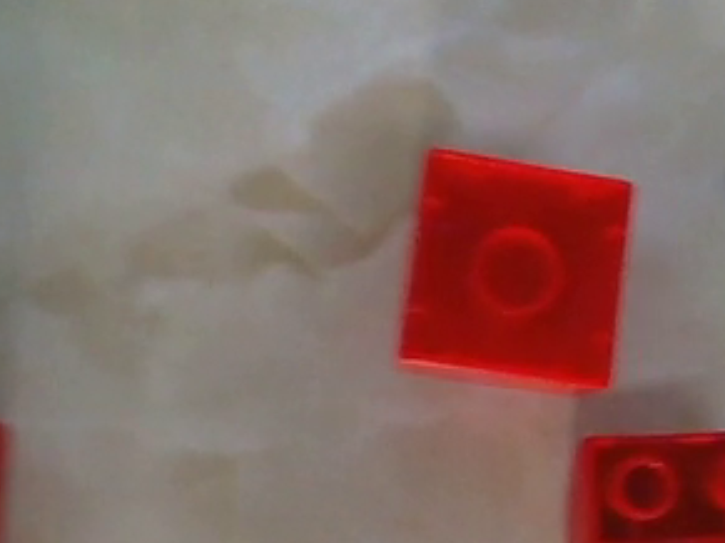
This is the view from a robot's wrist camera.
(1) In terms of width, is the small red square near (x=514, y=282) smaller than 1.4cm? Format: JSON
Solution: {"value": false}
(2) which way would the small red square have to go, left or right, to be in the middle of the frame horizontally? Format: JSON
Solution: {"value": "left"}
